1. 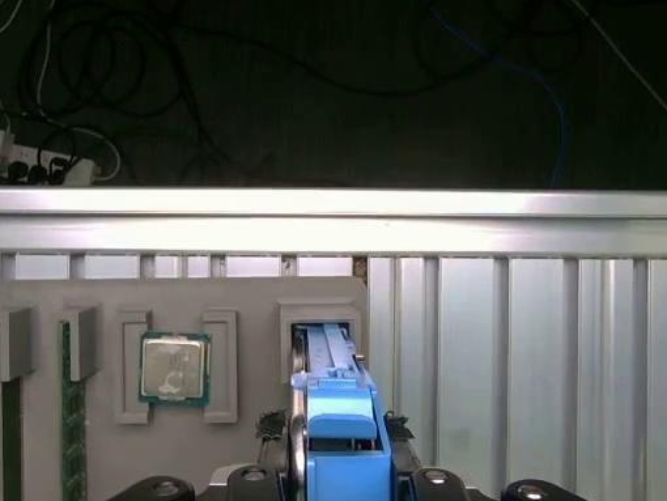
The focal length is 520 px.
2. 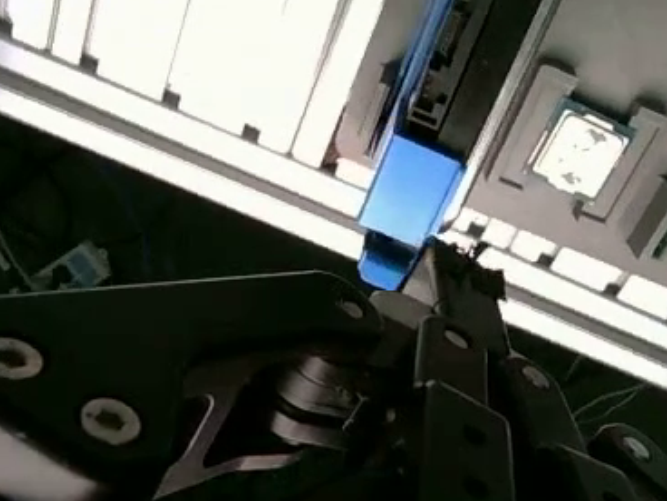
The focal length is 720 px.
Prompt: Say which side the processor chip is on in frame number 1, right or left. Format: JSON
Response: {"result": "left"}

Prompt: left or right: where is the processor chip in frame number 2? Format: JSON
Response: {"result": "right"}

